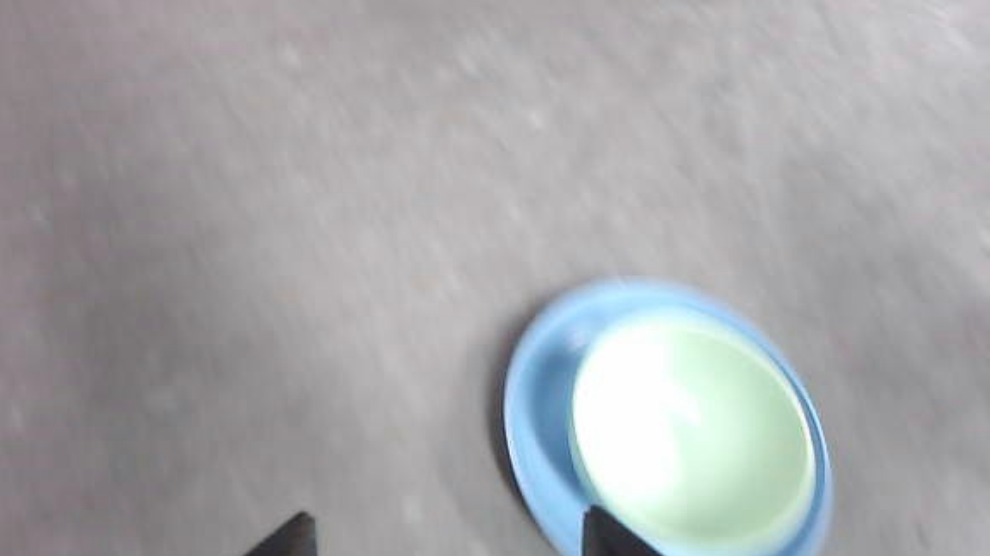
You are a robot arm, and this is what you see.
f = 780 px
[request] To bring the green bowl seen at (689, 431) into line with the stationary gripper, toward which side of the picture should it be moved?
[reply] left
[request] Relative to the gripper, is the blue plate seen at (551, 348) on the right or the left in this photo?
[reply] right
